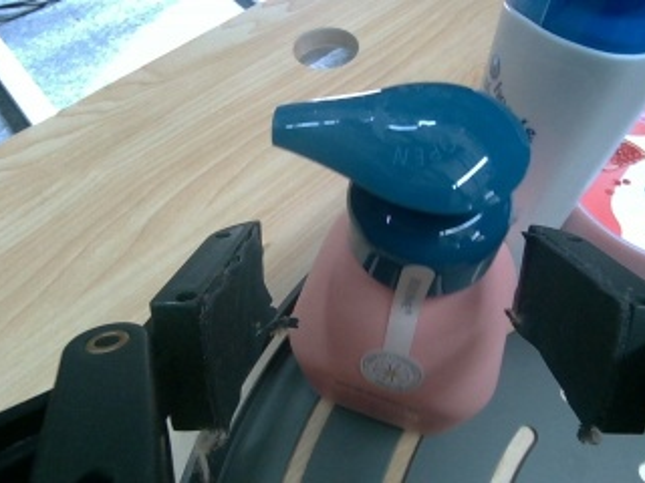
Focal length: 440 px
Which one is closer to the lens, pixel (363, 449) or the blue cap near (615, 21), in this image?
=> the blue cap near (615, 21)
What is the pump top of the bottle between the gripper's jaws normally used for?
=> Dispensing liquid from the bottle.
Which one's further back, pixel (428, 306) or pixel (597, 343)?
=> pixel (428, 306)
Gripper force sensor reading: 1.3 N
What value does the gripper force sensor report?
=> 1.3 N.
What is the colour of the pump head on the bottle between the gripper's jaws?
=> The pump head is blue.
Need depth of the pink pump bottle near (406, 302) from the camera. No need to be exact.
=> about 4 in
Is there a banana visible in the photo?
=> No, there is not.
